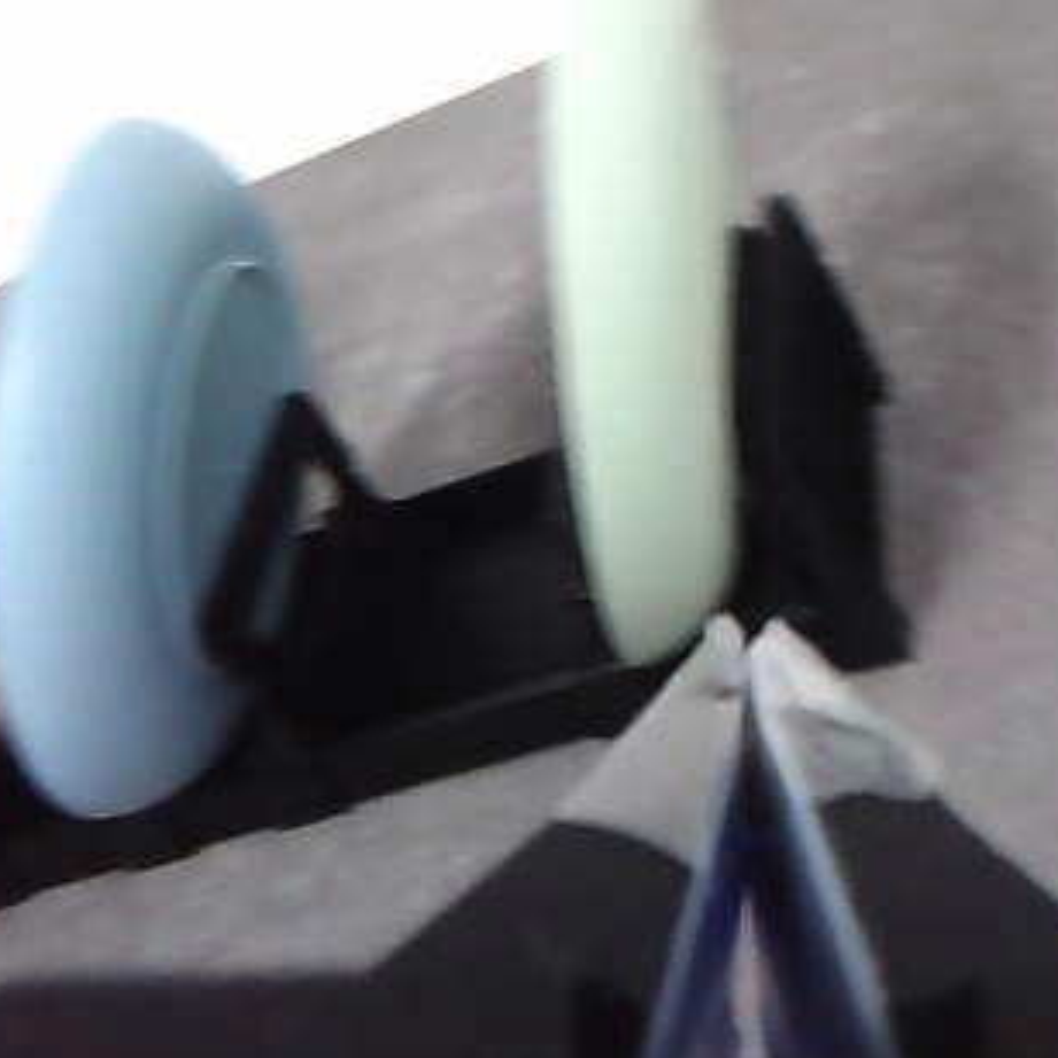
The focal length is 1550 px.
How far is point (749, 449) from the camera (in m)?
0.368
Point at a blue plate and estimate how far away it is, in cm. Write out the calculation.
Position in the image: (146, 363)
Endpoints: (62, 807), (192, 141)
Size in pixels = sqrt((192 - 62)^2 + (807 - 141)^2) = 679 px
True size ≈ 18.1 cm
Distance from the camera = focal length * true size / size in pixels = 1550 * 18.1 / 679 = 41.3 cm
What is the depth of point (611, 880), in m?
0.089
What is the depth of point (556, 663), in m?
0.457
